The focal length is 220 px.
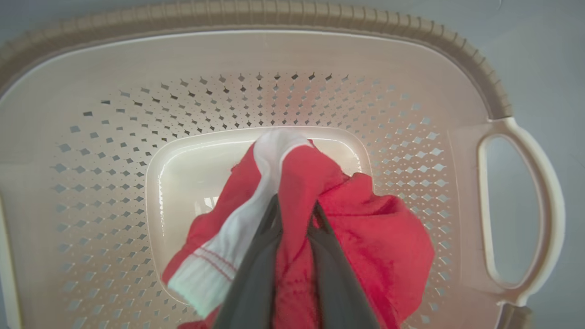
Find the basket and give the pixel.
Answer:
(256, 50)

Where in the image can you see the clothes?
(379, 247)

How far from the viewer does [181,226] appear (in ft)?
0.74
